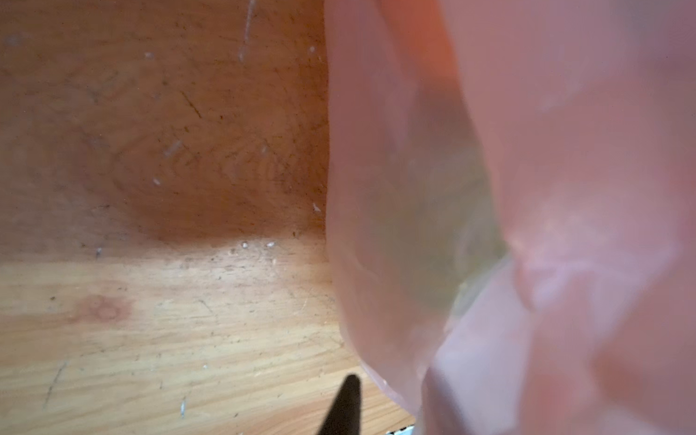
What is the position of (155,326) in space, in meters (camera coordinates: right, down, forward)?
(-0.072, 0.039, 0.134)

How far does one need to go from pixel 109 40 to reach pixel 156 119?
2.2 centimetres

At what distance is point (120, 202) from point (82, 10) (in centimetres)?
5.2

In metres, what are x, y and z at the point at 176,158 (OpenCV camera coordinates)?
(-0.057, -0.019, 0.115)

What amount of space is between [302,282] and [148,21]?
0.10 metres

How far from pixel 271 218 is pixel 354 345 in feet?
0.28

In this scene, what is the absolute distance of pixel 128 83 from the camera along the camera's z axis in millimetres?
104

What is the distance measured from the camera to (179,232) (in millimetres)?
124

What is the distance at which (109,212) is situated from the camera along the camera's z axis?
0.12 metres

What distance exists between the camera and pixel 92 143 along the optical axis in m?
0.11

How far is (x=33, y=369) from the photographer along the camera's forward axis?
4.92 inches

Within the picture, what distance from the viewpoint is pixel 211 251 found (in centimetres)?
13.1

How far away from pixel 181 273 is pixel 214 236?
18 millimetres

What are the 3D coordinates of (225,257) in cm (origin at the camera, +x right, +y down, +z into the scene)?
(-4.7, 1.5, 13.3)

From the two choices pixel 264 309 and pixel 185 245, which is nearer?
pixel 185 245

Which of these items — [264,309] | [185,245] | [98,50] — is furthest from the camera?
[264,309]

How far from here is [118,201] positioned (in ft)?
0.38

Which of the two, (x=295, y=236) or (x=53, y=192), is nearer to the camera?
(x=53, y=192)

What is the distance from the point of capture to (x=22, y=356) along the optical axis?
12.2cm

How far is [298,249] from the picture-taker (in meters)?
0.14

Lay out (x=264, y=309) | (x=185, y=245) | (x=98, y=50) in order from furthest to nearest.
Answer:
(x=264, y=309) > (x=185, y=245) > (x=98, y=50)
